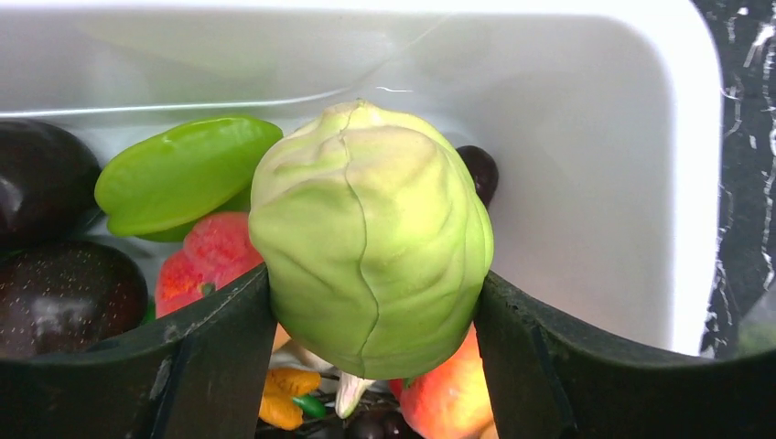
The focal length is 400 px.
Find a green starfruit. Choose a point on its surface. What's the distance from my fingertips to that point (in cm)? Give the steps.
Where the fingertips would meet: at (375, 273), depth ≈ 14.9 cm
Green starfruit: at (178, 174), depth ≈ 18.9 cm
Forward = object depth − fingertip depth = 18.9 − 14.9 = 4.0 cm
Right of the fingertips ≈ -9.5 cm
Down from the fingertips ≈ -4.2 cm
Straight-line distance = √(forward² + right² + down²) = √(4.0² + (-9.5)² + (-4.2)²) = 11.1 cm
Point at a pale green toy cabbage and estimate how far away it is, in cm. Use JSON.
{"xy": [371, 238], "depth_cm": 10.1}
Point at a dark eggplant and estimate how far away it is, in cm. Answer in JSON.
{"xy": [55, 293], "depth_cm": 17.0}
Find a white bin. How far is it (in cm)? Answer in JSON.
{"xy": [595, 183], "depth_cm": 15.6}
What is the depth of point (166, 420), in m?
0.07
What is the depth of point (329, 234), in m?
0.10
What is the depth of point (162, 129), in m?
0.21
